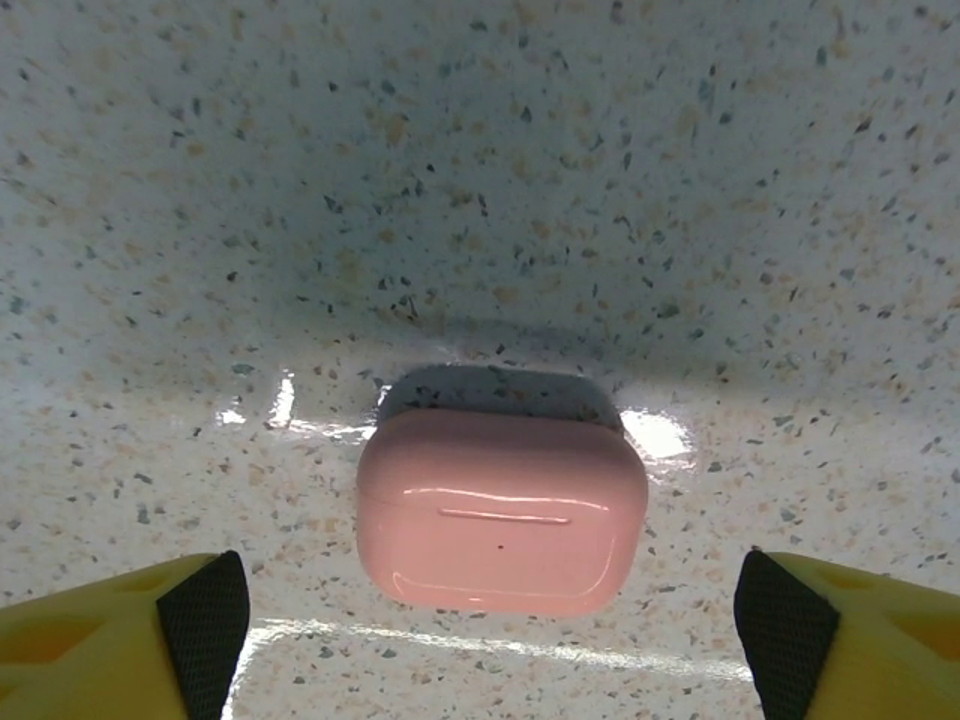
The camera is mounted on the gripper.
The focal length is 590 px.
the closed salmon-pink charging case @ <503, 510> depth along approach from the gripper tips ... 0.023 metres
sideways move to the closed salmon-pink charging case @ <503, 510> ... Right 0.003 metres
